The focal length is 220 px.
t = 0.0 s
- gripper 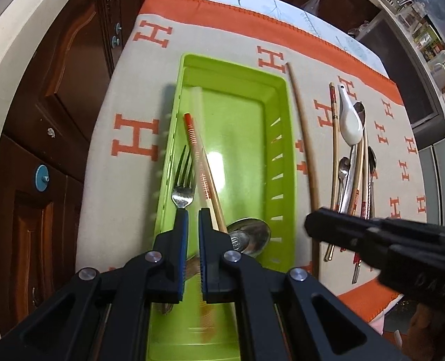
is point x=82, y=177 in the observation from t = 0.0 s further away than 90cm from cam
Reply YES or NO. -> NO
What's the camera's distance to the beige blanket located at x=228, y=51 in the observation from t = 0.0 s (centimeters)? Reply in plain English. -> The range from the camera to the beige blanket located at x=228, y=51 in the observation from t = 0.0 s is 25.6cm.
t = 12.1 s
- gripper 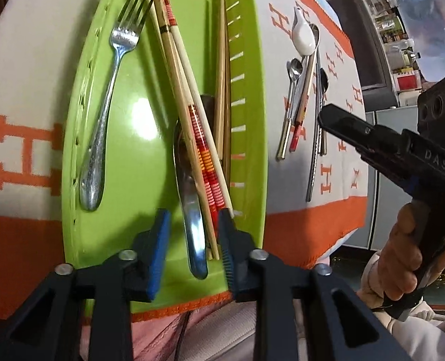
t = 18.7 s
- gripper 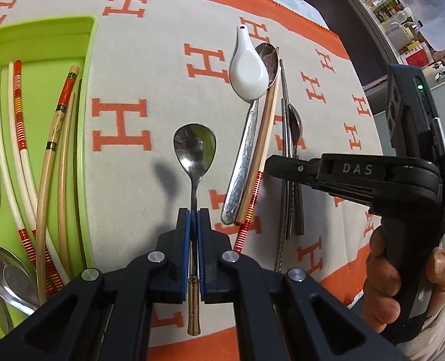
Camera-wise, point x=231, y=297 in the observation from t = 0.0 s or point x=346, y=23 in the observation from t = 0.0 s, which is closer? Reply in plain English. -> Out of point x=231, y=297 in the observation from t = 0.0 s and point x=346, y=23 in the observation from t = 0.0 s, closest to the camera is point x=231, y=297 in the observation from t = 0.0 s.
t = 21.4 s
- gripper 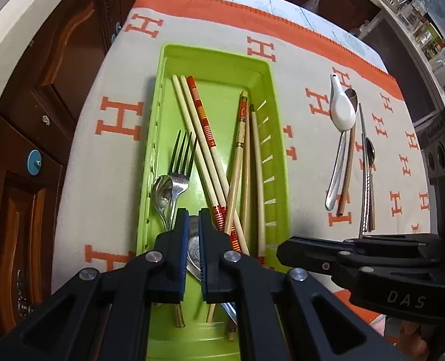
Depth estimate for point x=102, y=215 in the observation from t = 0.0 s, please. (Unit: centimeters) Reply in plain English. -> Point x=102, y=215 in the observation from t = 0.0 s sits 16.9cm from the camera.
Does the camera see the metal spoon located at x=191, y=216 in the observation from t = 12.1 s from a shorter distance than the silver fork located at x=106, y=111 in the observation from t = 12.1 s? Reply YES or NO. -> NO
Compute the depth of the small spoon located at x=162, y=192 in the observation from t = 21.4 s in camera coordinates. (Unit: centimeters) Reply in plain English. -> The small spoon located at x=162, y=192 in the observation from t = 21.4 s is at a depth of 17.8cm.
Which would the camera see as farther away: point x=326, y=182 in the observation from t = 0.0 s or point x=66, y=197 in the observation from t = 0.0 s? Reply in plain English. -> Of the pair point x=326, y=182 in the observation from t = 0.0 s and point x=66, y=197 in the observation from t = 0.0 s, the one farther out is point x=66, y=197 in the observation from t = 0.0 s.
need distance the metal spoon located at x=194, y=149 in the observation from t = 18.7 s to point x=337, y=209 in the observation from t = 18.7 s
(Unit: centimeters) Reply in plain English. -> From the metal spoon located at x=194, y=149 in the observation from t = 18.7 s to point x=337, y=209 in the observation from t = 18.7 s it is 22.1cm.
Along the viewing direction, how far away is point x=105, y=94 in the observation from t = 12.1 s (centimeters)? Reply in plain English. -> Point x=105, y=94 in the observation from t = 12.1 s appears at a camera distance of 11.1cm.
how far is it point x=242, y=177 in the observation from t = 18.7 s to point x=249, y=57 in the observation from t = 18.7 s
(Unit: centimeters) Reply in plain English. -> The Euclidean distance from point x=242, y=177 in the observation from t = 18.7 s to point x=249, y=57 in the observation from t = 18.7 s measures 12.5cm.
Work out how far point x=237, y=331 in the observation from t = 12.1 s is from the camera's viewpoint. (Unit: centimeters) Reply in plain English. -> By my estimate, point x=237, y=331 in the observation from t = 12.1 s is 18.7cm from the camera.
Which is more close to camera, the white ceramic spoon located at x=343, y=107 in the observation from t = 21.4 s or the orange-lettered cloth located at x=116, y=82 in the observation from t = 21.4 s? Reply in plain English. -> Of the white ceramic spoon located at x=343, y=107 in the observation from t = 21.4 s and the orange-lettered cloth located at x=116, y=82 in the observation from t = 21.4 s, the camera is closer to the orange-lettered cloth.
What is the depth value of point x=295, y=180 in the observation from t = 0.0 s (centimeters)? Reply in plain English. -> Measured from the camera, point x=295, y=180 in the observation from t = 0.0 s is 19.1cm away.
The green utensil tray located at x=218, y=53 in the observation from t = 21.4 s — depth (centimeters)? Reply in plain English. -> The distance from the camera to the green utensil tray located at x=218, y=53 in the observation from t = 21.4 s is 19.6cm.
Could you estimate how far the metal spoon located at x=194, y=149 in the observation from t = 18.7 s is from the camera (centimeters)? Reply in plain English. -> The depth of the metal spoon located at x=194, y=149 in the observation from t = 18.7 s is 13.1cm.
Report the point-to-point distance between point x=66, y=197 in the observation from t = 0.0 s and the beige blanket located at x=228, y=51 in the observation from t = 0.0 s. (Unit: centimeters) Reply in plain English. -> A string stretched from point x=66, y=197 in the observation from t = 0.0 s to the beige blanket located at x=228, y=51 in the observation from t = 0.0 s would measure 35.5cm.
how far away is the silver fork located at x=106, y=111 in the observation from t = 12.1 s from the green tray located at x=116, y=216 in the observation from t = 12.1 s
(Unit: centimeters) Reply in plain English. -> Going straight from the green tray located at x=116, y=216 in the observation from t = 12.1 s to the silver fork located at x=106, y=111 in the observation from t = 12.1 s covers 6.7cm.
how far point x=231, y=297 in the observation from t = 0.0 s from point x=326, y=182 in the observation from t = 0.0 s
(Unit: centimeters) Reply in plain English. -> The estimated distance from point x=326, y=182 in the observation from t = 0.0 s to point x=231, y=297 in the observation from t = 0.0 s is 23.3cm.
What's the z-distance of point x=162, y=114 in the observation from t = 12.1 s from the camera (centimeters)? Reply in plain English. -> The range from the camera to point x=162, y=114 in the observation from t = 12.1 s is 13.9cm.
